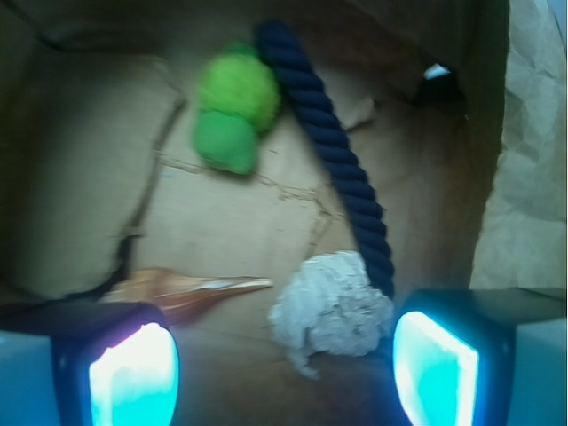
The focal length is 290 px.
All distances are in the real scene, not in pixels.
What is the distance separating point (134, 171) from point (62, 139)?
5.1 cm

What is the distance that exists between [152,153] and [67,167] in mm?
52

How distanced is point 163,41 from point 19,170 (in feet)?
0.389

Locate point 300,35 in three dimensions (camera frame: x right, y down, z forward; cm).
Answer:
(1.7, -10.2, 15.9)

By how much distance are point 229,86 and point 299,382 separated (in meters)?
0.158

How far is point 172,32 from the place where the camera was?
0.173m

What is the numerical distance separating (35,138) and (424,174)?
232 mm

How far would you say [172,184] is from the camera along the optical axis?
171 mm

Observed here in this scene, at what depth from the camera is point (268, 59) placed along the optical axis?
13.6cm

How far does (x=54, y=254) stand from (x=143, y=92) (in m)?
0.109

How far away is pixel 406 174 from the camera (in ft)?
0.528

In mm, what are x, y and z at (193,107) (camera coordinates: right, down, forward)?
(-46, -66, 175)

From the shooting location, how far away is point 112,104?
0.175 m

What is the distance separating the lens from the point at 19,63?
160mm

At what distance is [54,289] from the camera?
6.18 inches

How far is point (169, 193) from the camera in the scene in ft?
0.557

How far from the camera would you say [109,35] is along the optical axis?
0.583 feet

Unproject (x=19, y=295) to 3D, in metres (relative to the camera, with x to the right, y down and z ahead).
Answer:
(-0.143, 0.045, 0.155)
